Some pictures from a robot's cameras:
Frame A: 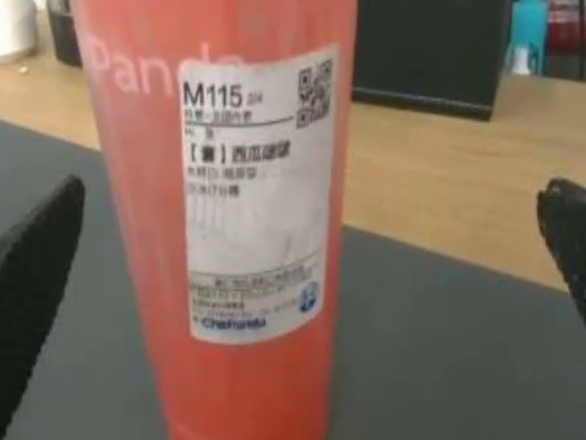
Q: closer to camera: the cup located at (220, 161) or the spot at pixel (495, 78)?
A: the cup located at (220, 161)
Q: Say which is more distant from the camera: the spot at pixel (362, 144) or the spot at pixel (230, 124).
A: the spot at pixel (362, 144)
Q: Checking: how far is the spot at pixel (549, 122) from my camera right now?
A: 17 inches
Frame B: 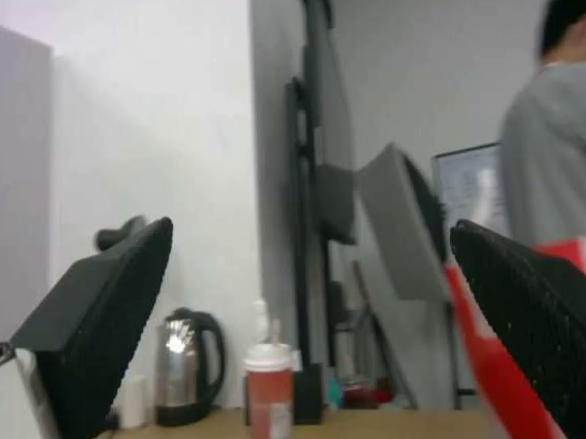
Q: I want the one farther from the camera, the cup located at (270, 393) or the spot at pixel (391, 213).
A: the spot at pixel (391, 213)
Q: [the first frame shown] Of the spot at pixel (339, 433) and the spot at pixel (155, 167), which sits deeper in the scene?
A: the spot at pixel (339, 433)
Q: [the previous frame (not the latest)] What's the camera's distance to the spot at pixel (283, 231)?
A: 5 inches
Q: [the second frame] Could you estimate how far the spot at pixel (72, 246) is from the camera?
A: 47 inches
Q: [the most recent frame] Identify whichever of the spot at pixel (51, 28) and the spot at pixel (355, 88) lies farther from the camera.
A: the spot at pixel (355, 88)
